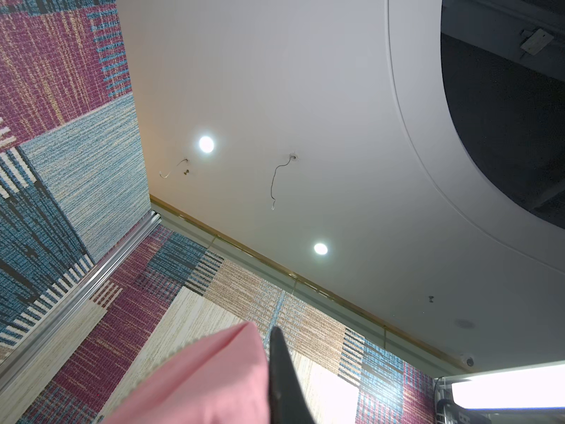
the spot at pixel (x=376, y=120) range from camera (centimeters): 142.2
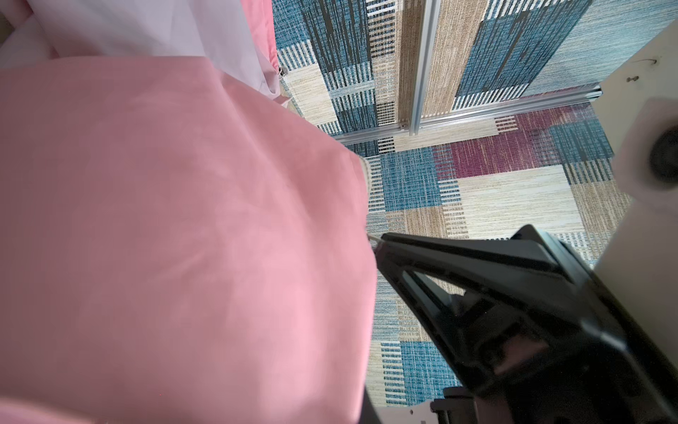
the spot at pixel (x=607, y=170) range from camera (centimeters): 71.2
